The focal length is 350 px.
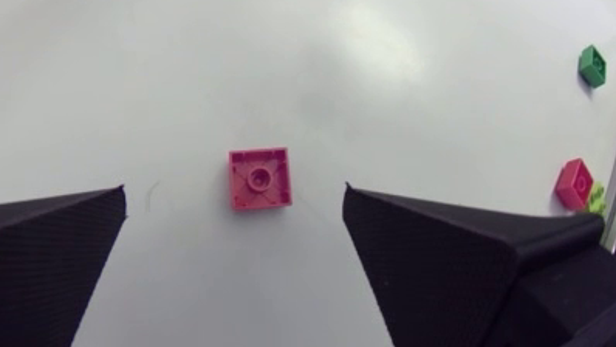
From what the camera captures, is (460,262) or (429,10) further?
(429,10)

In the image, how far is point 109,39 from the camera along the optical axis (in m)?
0.20

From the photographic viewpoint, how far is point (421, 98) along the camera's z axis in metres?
0.24

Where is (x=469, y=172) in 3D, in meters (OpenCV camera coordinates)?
(0.119, 0.004, 0.239)

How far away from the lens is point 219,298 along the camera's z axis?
195 millimetres

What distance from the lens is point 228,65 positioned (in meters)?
0.21

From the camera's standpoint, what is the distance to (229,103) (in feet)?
0.68

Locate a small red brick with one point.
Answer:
[574, 182]

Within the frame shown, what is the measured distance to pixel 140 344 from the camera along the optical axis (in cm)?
18.1

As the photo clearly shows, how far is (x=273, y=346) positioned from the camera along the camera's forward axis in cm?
19.8

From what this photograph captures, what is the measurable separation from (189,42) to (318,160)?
0.370 ft

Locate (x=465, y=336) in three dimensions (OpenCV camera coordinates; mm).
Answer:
(32, 33, 59)

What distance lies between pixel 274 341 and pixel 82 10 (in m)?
0.26

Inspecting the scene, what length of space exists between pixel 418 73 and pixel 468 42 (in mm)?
64

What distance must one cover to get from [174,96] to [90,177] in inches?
2.91

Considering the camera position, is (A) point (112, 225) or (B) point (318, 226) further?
(B) point (318, 226)

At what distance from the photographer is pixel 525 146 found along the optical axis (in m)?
0.25
